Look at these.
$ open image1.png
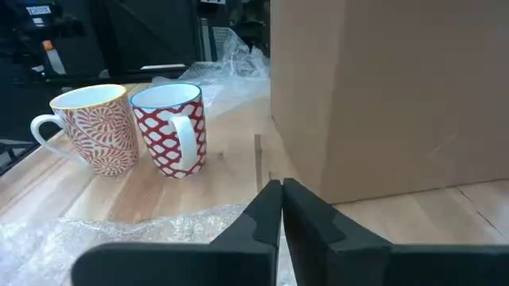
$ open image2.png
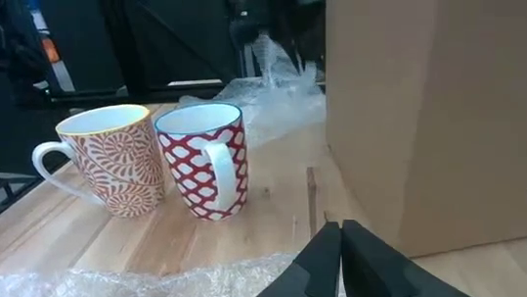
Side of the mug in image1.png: left.
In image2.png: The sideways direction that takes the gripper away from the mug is right.
